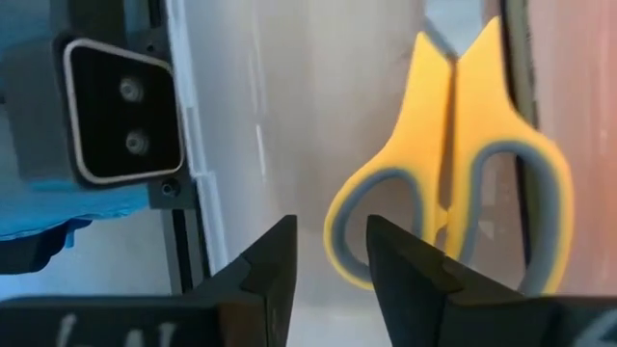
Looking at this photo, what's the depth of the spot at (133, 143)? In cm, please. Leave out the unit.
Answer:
11
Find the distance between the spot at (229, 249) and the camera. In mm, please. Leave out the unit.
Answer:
145
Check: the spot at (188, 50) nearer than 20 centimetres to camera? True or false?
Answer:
true
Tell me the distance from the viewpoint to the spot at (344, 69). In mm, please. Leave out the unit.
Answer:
120
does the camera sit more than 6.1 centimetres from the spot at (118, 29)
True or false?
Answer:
true
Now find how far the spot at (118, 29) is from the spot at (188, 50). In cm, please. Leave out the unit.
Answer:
3
